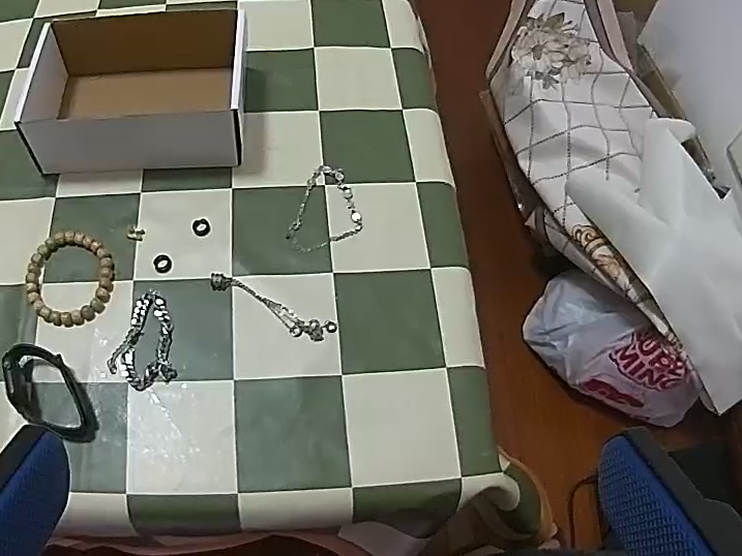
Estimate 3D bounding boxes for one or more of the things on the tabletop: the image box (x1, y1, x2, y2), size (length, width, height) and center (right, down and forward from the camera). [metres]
white cardboard box: [17, 7, 245, 175]; [0.190, 0.142, 0.069]; [-0.200, -0.158, 0.498] m

